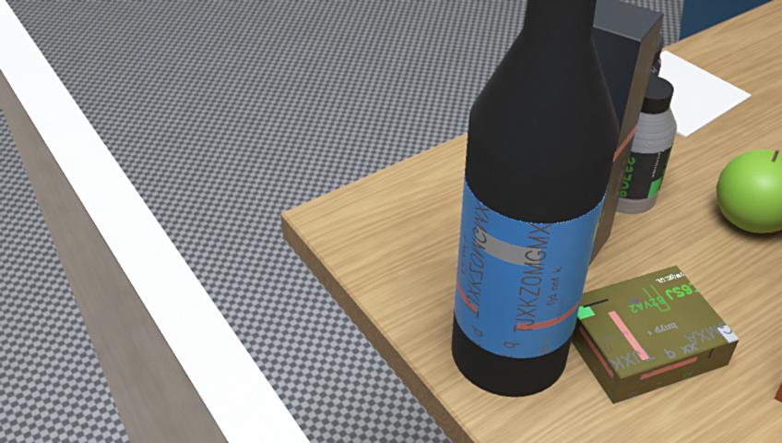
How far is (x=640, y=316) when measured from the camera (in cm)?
54.7

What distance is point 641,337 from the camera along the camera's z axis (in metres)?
0.534

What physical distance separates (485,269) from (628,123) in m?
0.151

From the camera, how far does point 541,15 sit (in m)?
0.380

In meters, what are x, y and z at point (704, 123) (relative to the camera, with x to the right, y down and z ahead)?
(0.270, -0.085, 0.737)

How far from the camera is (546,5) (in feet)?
1.235

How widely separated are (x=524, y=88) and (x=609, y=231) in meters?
0.259

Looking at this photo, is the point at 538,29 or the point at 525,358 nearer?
the point at 538,29

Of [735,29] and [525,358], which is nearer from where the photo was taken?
[525,358]

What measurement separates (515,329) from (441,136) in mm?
1787

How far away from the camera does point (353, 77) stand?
2.449 meters

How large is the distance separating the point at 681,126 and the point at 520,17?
2.046 metres

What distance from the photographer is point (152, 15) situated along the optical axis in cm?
270.3

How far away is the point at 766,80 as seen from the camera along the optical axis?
78.8 centimetres

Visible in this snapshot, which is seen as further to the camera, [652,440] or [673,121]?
[673,121]

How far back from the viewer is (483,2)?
276.2 cm

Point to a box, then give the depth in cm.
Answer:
[649,334], 53.6 cm

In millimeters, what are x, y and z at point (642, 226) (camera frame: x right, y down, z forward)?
(190, 4, 647)
